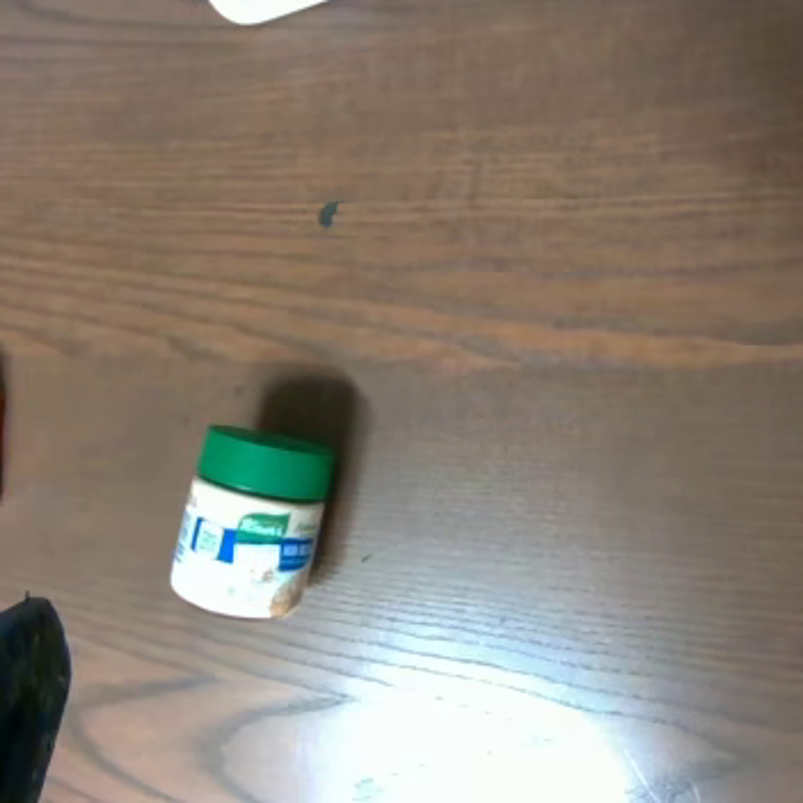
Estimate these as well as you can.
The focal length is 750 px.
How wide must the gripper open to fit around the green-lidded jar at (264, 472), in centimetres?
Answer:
I'd put it at 6.2 centimetres.
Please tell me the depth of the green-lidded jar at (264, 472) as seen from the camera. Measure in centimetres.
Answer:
Somewhere near 35.0 centimetres.
